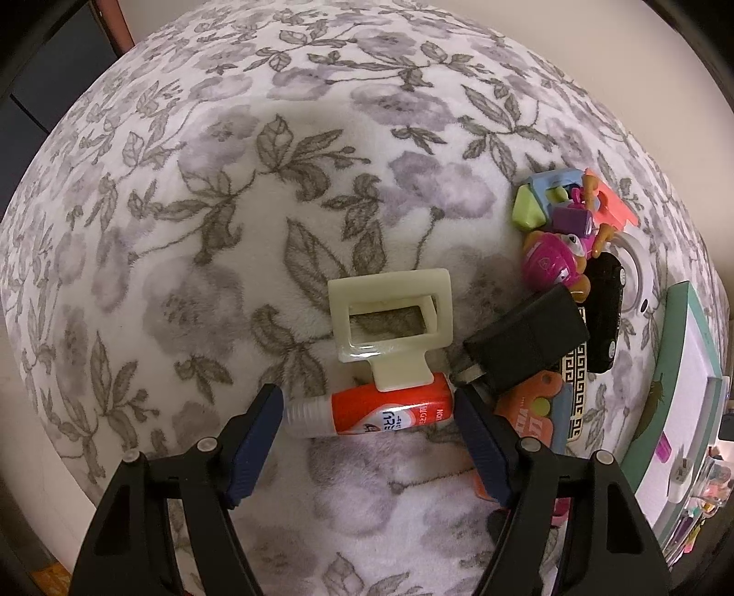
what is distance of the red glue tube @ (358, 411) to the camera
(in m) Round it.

0.11

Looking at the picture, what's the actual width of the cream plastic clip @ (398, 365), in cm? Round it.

5

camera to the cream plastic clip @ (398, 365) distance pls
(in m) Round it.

0.11

